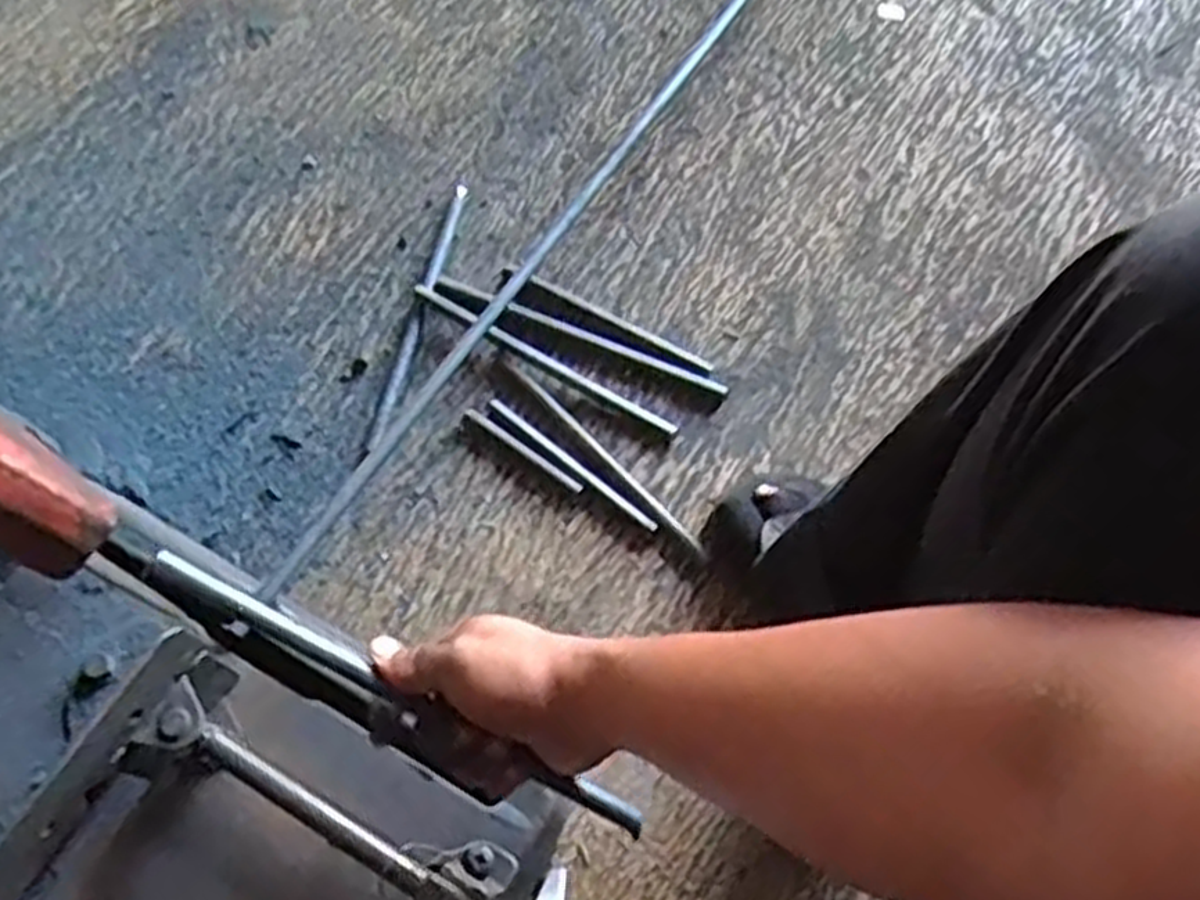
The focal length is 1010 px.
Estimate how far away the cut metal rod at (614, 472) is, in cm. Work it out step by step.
Endpoints: (503, 361), (702, 559)
Real size ≈ 21.4 cm
Size in the image = √((702 − 503)² + (559 − 361)²) = 281 px
Depth = focal length × real size ÷ size in the image = 1010 × 21.4 ÷ 281 = 76.9 cm
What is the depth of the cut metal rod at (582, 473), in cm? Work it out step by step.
Endpoints: (487, 404), (654, 533)
Real size ≈ 16.0 cm
Size in the image = √((654 − 487)² + (533 − 404)²) = 211 px
Depth = focal length × real size ÷ size in the image = 1010 × 16.0 ÷ 211 = 76.6 cm
